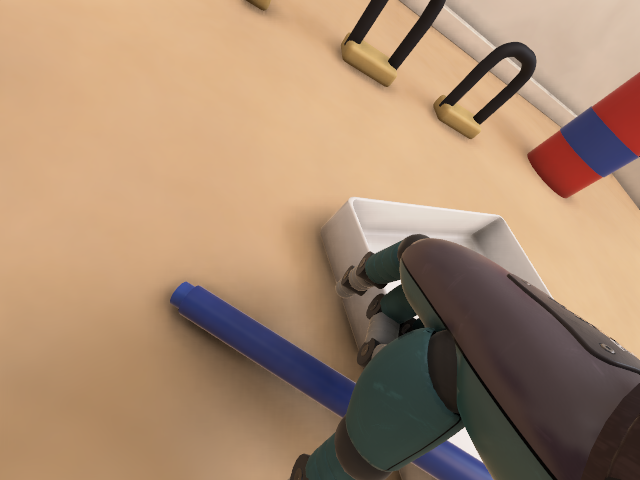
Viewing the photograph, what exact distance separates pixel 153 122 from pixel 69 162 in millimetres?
75

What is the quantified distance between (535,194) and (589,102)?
3.340 ft

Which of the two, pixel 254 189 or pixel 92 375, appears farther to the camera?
pixel 254 189

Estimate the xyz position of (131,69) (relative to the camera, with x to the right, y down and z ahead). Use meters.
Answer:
(-0.163, -0.148, 0.288)

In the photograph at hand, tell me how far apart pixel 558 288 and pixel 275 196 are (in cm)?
48.5

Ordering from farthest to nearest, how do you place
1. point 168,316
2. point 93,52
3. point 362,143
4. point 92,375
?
point 362,143
point 93,52
point 168,316
point 92,375

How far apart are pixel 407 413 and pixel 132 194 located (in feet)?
0.72

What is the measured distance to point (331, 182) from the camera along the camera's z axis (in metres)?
0.35

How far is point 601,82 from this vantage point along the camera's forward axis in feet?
4.23

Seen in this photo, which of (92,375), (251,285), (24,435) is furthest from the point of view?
(251,285)

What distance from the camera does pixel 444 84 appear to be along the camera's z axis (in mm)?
792

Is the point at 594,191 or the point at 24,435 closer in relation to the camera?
the point at 24,435

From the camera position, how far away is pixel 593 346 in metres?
0.07

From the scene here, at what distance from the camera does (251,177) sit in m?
0.30

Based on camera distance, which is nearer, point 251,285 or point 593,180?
point 251,285

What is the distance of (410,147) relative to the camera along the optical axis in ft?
1.66

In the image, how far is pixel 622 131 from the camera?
0.69 m

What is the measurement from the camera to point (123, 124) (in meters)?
0.25

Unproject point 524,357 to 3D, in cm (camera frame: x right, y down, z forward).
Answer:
(4.5, 2.6, 7.2)

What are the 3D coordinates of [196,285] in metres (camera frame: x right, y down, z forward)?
(-0.081, 0.030, 0.218)

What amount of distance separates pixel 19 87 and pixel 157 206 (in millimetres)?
121

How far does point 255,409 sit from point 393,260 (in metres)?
0.13

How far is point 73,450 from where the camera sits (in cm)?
14.9
